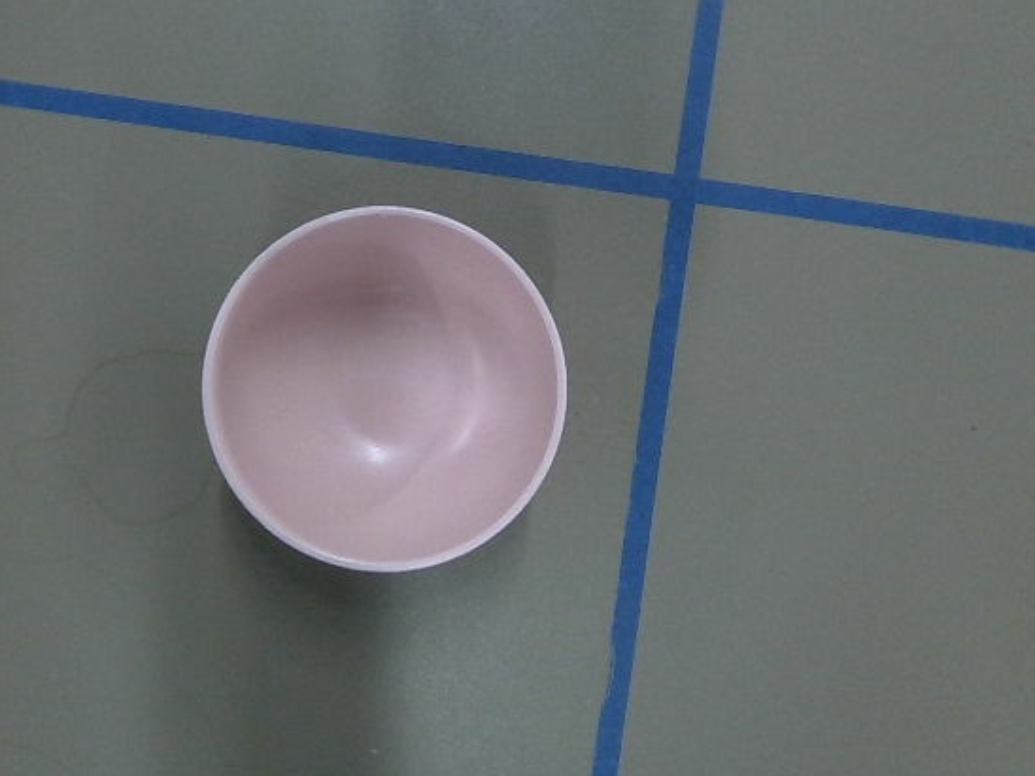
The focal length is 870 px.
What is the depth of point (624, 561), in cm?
34.8
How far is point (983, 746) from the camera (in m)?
0.35
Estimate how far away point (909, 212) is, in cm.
34.8
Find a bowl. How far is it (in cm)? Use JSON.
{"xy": [384, 372], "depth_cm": 34.9}
